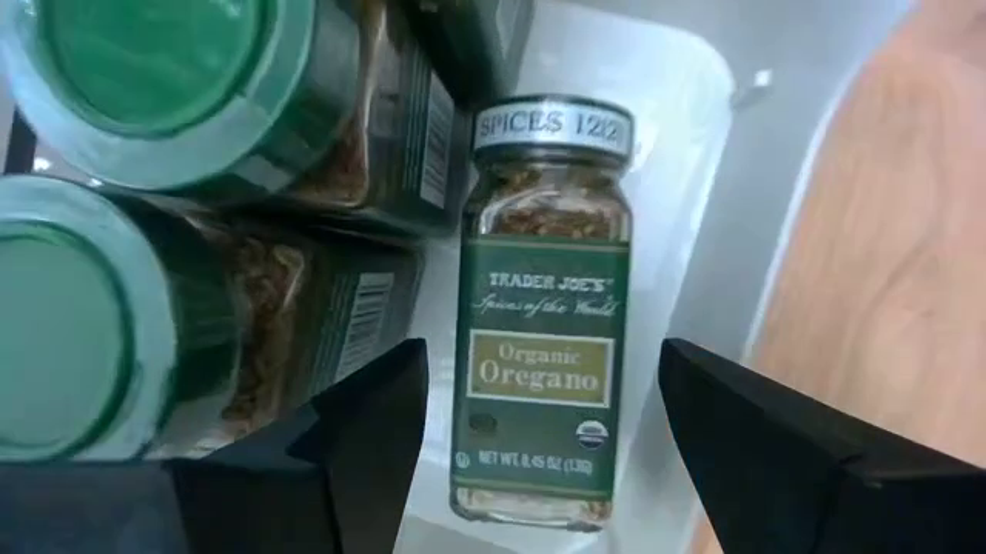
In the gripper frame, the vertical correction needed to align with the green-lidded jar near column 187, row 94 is six centimetres up.
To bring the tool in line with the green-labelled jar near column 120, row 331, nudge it left.
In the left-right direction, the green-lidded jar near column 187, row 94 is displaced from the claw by five centimetres to the left.
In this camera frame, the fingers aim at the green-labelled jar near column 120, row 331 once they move up.
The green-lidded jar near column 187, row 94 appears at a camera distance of six centimetres.
